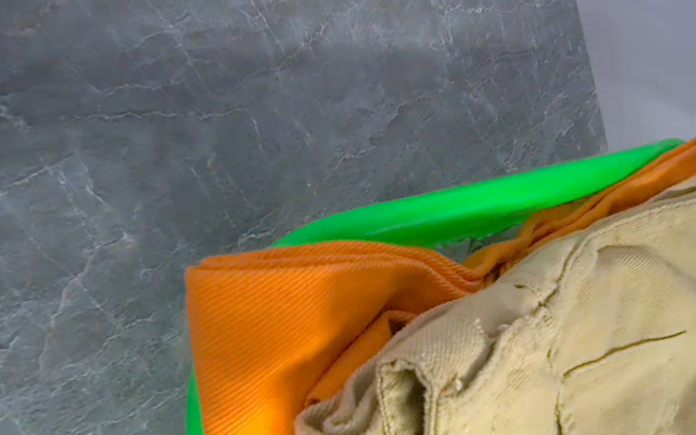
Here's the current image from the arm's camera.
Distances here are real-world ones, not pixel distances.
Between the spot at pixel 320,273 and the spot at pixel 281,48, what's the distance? 0.175 m
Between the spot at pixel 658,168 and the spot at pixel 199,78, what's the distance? 0.243 m
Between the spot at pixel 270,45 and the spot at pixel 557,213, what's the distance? 0.166 m
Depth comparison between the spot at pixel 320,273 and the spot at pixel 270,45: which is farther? the spot at pixel 270,45
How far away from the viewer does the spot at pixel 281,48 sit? 0.278 m
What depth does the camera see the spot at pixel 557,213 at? 0.240 m
